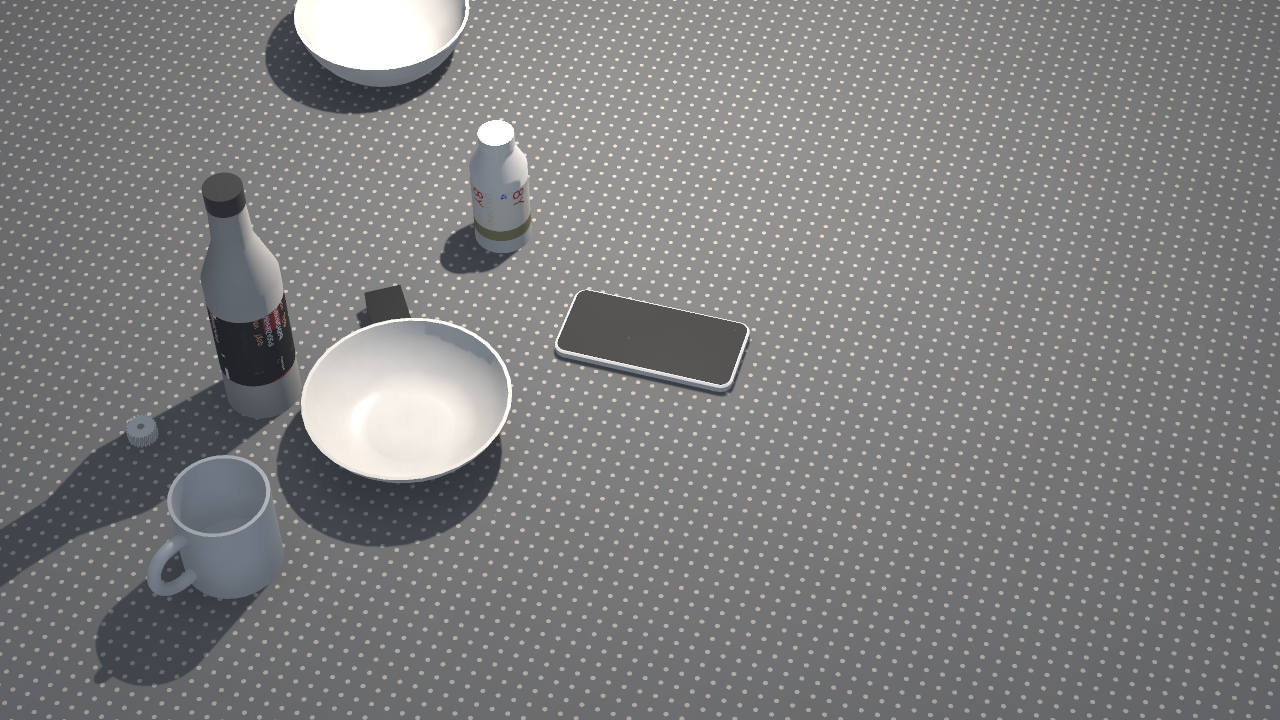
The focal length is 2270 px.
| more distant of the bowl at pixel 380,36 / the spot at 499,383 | The bowl at pixel 380,36 |
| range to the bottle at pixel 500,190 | 6 feet |
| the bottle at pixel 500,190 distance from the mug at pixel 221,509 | 1 foot |
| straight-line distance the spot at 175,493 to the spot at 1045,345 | 2 feet |
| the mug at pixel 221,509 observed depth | 6 feet |
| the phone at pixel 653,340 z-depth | 6 feet |
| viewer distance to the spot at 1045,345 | 6 feet |
